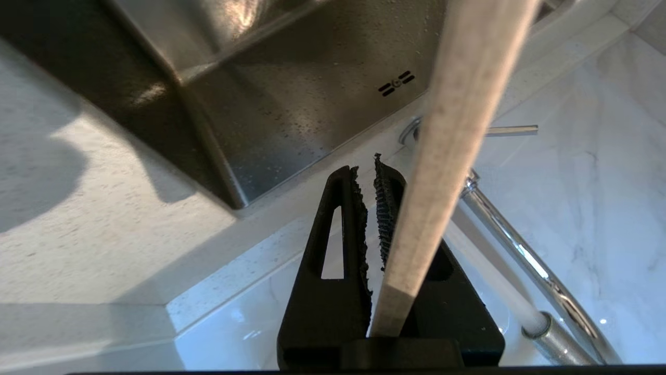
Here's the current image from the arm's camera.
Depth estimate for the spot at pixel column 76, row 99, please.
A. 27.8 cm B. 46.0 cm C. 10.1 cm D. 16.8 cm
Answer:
D
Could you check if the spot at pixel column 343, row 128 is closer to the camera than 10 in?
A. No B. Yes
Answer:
A
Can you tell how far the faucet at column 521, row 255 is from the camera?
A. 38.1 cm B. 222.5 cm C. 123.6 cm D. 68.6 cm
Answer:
A
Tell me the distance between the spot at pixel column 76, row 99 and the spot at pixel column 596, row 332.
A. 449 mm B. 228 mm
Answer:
A
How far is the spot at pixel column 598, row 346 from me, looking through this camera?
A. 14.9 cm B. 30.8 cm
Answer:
B
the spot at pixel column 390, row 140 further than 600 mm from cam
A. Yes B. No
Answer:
B
